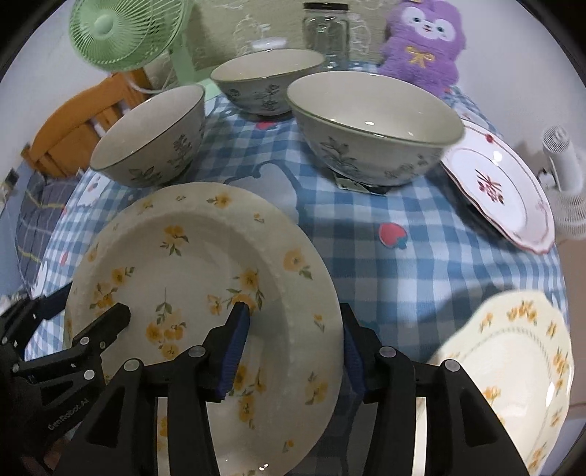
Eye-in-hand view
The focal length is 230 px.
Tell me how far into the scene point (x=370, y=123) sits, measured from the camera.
approx. 16.3 centimeters
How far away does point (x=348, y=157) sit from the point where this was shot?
approx. 11.7 centimeters
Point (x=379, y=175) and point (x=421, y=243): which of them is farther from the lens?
point (x=421, y=243)
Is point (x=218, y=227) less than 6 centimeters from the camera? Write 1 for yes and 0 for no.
0
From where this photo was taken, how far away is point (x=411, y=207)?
approx. 16.1 centimeters
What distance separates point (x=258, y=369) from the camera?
approx. 10.5 centimeters
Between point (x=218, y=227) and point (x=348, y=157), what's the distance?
approx. 8.5 centimeters
